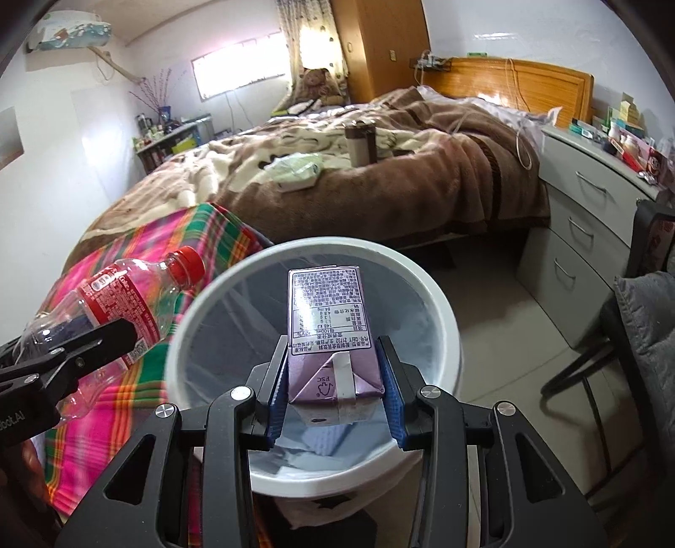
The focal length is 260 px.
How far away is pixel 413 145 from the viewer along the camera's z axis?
0.67 meters

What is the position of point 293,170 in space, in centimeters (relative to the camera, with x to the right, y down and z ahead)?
(-8.5, -25.0, 55.1)

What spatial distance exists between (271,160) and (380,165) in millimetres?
364

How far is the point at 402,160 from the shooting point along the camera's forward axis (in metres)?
0.57

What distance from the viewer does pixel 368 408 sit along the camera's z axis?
0.312 ft

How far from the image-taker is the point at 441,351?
163 millimetres

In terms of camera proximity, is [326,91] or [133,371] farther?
[326,91]

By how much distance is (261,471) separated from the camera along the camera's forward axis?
13.3 centimetres

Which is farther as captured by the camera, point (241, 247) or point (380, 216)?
point (380, 216)

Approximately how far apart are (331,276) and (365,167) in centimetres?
53.0

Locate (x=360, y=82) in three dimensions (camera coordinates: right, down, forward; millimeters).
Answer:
(246, -1641, 1692)

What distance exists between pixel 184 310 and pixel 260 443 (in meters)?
0.23

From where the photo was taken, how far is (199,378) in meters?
0.20

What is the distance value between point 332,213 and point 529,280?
2.376ft

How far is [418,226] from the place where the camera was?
589 mm

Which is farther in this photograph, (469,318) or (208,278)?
(469,318)

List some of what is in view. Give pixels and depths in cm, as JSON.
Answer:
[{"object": "purple drink carton", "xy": [327, 333], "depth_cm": 10.4}]

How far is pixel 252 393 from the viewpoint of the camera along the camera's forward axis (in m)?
0.07
